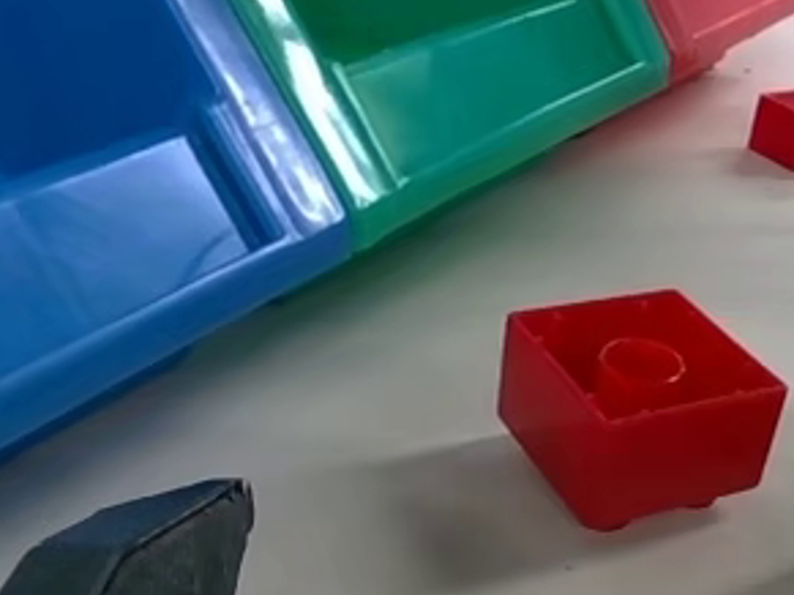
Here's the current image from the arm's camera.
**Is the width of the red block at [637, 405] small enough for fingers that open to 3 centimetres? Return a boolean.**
False

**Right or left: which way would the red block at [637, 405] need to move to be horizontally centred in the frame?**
Left.

